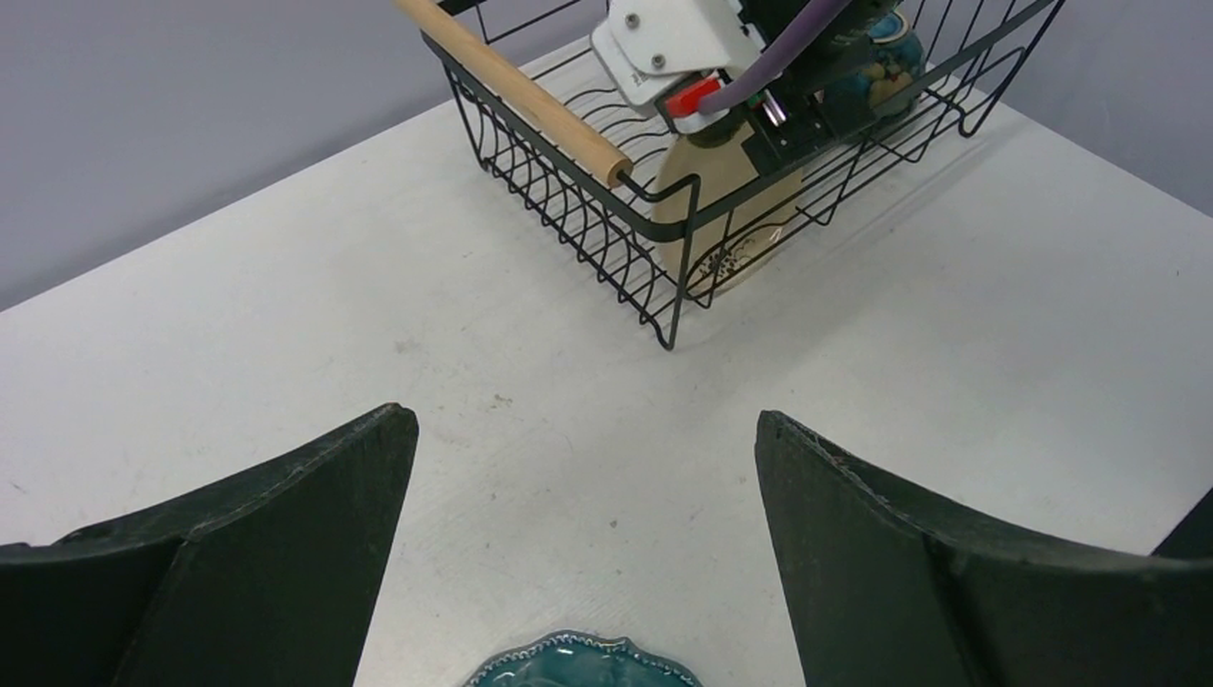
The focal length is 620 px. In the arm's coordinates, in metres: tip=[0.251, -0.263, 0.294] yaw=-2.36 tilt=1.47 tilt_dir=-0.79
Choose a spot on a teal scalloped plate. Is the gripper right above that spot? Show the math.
Teal scalloped plate: pixel (574, 659)
Where the gripper would land: (611, 629)
Gap right in the picture ~ -0.021 m
Gap up in the picture ~ -0.020 m
Picture right, in the arm's axes = (cos(yaw), sin(yaw)) = (cos(-2.36), sin(-2.36)) = (-0.710, -0.704)
Picture up, in the arm's axes = (-sin(yaw), cos(yaw)) = (0.704, -0.710)
Move = gap right * picture right + gap up * picture up = -0.021 * (-0.710, -0.704) + (-0.020) * (0.704, -0.710) = (0.001, 0.029) m
New position = tip + move = (0.251, -0.263) + (0.001, 0.029) = (0.252, -0.234) m
Distance to move = sqrt(0.001**2 + 0.029**2) = 0.029 m
Lined up (within 0.02 m)? 0.029 >= 0.02, so no
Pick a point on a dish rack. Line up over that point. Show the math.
Dish rack: pixel (570, 149)
Where the gripper would land: (611, 629)
Gap right in the picture ~ -0.018 m
Gap up in the picture ~ 0.204 m
Picture right, in the arm's axes = (cos(yaw), sin(yaw)) = (cos(-2.36), sin(-2.36)) = (-0.710, -0.704)
Picture up, in the arm's axes = (-sin(yaw), cos(yaw)) = (0.704, -0.710)
Move = gap right * picture right + gap up * picture up = -0.018 * (-0.710, -0.704) + 0.204 * (0.704, -0.710) = (0.156, -0.132) m
New position = tip + move = (0.251, -0.263) + (0.156, -0.132) = (0.407, -0.395) m
Distance to move = sqrt(0.156**2 + (-0.132)**2) = 0.204 m
Lined up before the move (within 0.02 m)? 0.204 >= 0.02, so no
